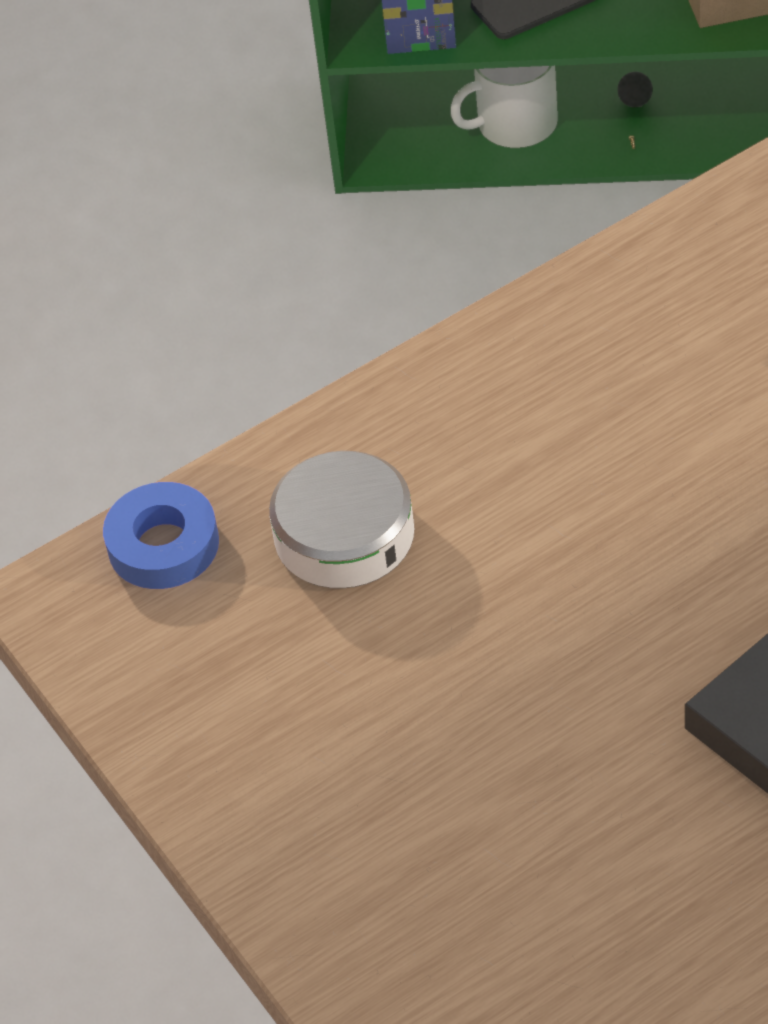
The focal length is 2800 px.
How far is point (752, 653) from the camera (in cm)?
158.6
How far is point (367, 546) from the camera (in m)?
1.648
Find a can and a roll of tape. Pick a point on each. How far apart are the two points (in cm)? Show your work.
Can: pixel (342, 519), depth: about 166.1 cm
Roll of tape: pixel (168, 557), depth: about 167.5 cm
Difference in the image plane: about 10.7 cm
Depth difference = 167.5 - 166.1 = 1.4 cm
Straight-line distance = sqrt(difference in the image plane^2 + depth difference^2) = sqrt(10.7^2 + 1.4^2) = 10.8 cm
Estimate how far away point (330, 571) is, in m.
1.656
